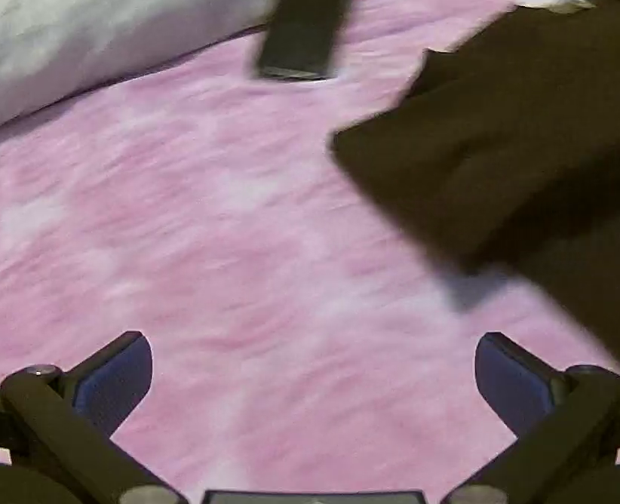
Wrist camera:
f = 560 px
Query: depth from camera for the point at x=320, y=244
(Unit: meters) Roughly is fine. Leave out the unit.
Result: 0.39
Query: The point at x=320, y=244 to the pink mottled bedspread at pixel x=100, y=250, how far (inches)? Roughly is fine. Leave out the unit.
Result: 7
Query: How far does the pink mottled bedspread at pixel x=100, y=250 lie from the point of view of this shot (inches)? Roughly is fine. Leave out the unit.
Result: 17
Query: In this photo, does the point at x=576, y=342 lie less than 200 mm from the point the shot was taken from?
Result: no
